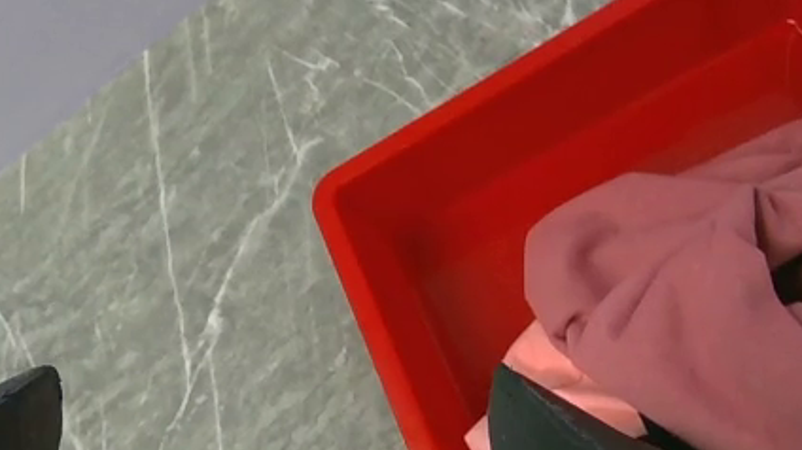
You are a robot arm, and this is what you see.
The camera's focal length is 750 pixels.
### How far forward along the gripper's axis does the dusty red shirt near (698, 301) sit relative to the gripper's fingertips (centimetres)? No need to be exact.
8 centimetres more.

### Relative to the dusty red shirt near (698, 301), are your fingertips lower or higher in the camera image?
The fingertips are lower in the camera image.

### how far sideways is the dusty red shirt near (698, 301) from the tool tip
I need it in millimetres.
My estimate is 144 millimetres to the right.

